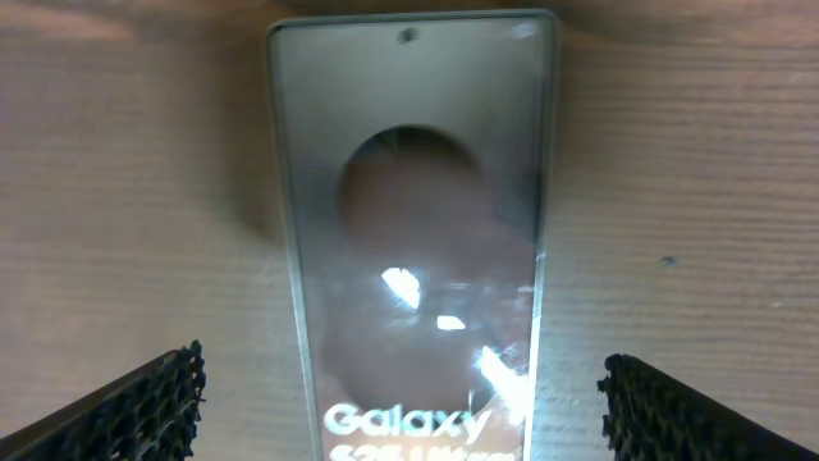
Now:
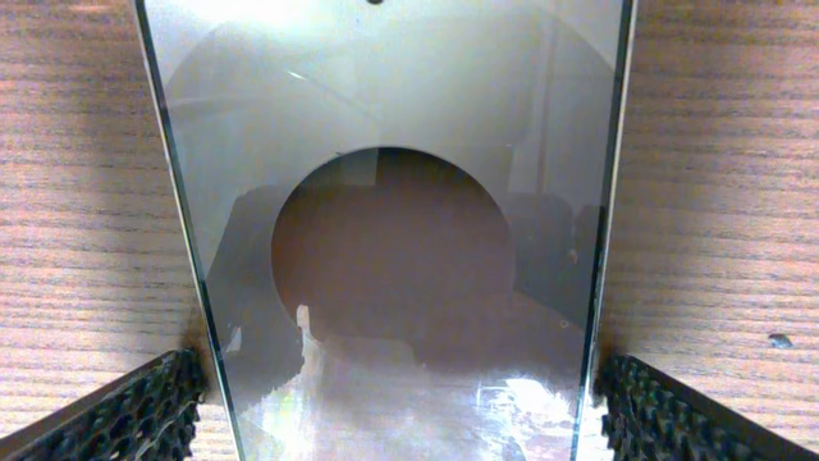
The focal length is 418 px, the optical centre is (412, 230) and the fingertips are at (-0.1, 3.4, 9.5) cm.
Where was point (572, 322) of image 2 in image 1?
[526, 239]
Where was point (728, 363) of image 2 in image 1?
[636, 278]
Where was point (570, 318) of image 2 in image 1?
[524, 237]
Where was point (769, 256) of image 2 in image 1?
[654, 203]
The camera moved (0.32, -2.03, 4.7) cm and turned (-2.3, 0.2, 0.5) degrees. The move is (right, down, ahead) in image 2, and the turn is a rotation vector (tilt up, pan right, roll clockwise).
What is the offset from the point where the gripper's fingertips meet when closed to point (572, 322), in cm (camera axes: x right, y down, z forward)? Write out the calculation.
Match in image 1: (526, 239)
Lens distortion: small
Corrected for the turn = (526, 239) rotated by (2.3, -0.2, -0.5) degrees = (524, 221)
Shift in y = 221 - 322 = -101 px
Pixels from centre = 221 - 230 = -9 px
Depth = (focal length × move down - pixels from centre × move ahead) / shift = (418 × (-2.03) - (-9) × 4.7) / (-101) = (-848.54 - (-42.3)) / (-101) = -806.24 / (-101) = 8.0 cm
Right of the camera = (x - centre x) × depth / focal length = (572 - 412) × 8.0 / 418 = 3.1 cm
Down from the camera = (y - centre y) × depth / focal length = (322 - 230) × 8.0 / 418 = 1.8 cm
Offset = (right, down, depth) - fingertips = (3.1, 1.8, 8.0) - (-0.1, 3.4, 9.5) = (3.2, -1.6, -1.5) cm
Would the fingertips close on that exact spot? no
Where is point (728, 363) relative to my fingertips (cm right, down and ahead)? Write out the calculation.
Match in image 1: (636, 278)
Lens distortion: small
Corrected for the turn = (636, 278) rotated by (2.3, -0.2, -0.5) degrees = (634, 259)
Shift in y = 259 - 363 = -104 px
Pixels from centre = 259 - 230 = 29 px
Depth = (focal length × move down - pixels from centre × move ahead) / shift = (418 × (-2.03) - 29 × 4.7) / (-104) = (-848.54 - 136.3) / (-104) = -984.84 / (-104) = 9.5 cm
Right of the camera = (x - centre x) × depth / focal length = (728 - 412) × 9.5 / 418 = 7.2 cm
Down from the camera = (y - centre y) × depth / focal length = (363 - 230) × 9.5 / 418 = 3.0 cm
Offset = (right, down, depth) - fingertips = (7.2, 3.0, 9.5) - (-0.1, 3.4, 9.5) = (7.3, -0.4, 0.0) cm
Would the fingertips close on that exact spot? no
